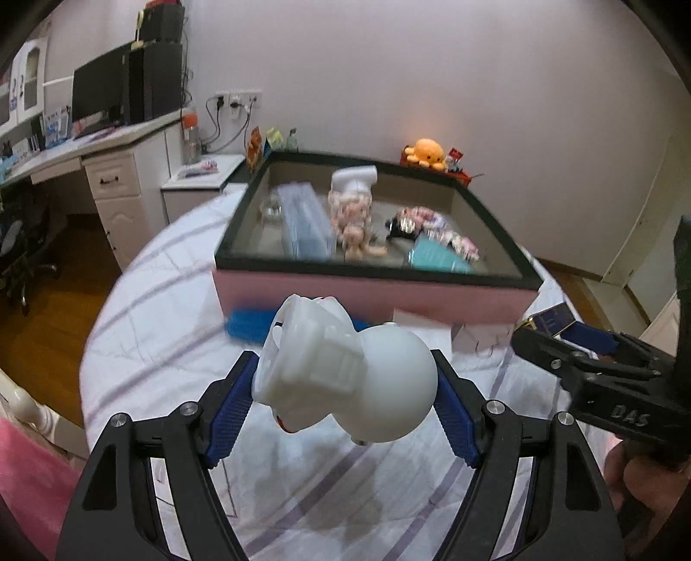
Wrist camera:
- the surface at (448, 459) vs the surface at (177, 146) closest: the surface at (448, 459)
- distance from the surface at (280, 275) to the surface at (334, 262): 1.4 inches
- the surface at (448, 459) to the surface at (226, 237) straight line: 8.4 inches
